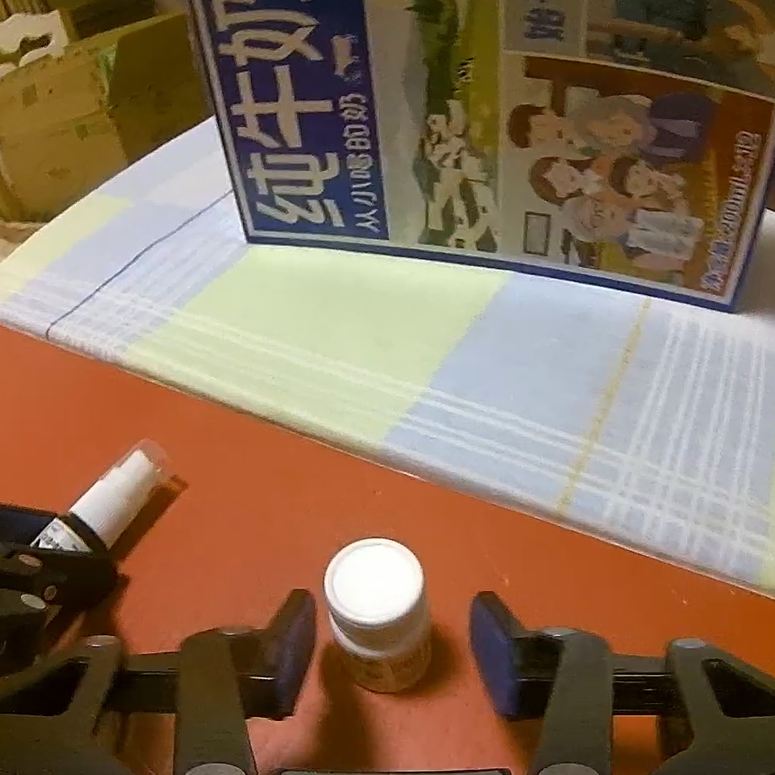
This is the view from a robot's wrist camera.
Identify the one closer to the camera: the small white pill bottle seen at (377, 599) or the brown box seen at (77, 115).
Answer: small white pill bottle
will need to grip the small white pill bottle seen at (377, 599), how wide is it
In millimetres, please. Number only.
Answer: 24
